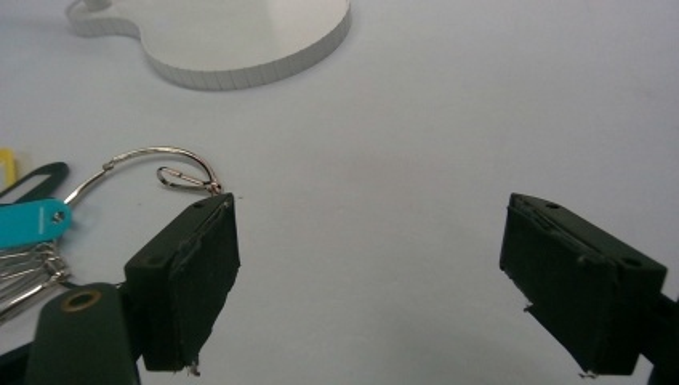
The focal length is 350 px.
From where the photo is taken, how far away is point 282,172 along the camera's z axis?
19.5 cm

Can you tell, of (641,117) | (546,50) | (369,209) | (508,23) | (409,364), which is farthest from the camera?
(508,23)

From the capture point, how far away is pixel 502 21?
0.262 meters

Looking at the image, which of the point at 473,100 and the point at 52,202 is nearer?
the point at 52,202

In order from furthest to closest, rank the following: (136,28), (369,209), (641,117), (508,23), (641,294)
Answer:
(136,28) → (508,23) → (641,117) → (369,209) → (641,294)

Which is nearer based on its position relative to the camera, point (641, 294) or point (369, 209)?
point (641, 294)

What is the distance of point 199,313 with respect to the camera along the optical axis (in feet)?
0.234

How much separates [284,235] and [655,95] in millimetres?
232

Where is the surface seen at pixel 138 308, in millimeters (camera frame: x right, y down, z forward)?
(-37, 22, 64)

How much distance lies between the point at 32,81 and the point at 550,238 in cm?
35.9

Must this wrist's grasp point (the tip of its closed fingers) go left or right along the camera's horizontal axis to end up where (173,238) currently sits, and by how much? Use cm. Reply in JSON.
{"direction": "left", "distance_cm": 4.3}

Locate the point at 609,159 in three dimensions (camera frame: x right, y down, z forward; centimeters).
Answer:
(14.2, -1.7, 18.2)

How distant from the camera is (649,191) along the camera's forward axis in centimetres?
16.9

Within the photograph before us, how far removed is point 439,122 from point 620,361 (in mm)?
158

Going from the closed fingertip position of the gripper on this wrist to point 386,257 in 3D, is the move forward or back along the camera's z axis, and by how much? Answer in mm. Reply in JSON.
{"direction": "forward", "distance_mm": 48}

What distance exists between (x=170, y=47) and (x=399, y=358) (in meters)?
0.261

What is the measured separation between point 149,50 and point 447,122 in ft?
0.730

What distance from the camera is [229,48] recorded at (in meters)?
0.251

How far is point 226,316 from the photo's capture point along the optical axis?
0.151 m

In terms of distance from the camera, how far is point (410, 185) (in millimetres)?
183

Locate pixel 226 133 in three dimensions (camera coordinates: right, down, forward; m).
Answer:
(-0.070, -0.036, 0.217)

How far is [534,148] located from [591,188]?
3.4 centimetres

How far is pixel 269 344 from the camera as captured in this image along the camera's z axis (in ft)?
0.467

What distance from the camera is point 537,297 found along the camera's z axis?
8.2cm

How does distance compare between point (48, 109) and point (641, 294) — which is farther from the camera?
point (48, 109)

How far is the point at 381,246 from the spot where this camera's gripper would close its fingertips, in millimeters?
56

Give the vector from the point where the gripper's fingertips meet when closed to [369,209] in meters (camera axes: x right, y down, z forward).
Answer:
(0.006, 0.002, 0.064)
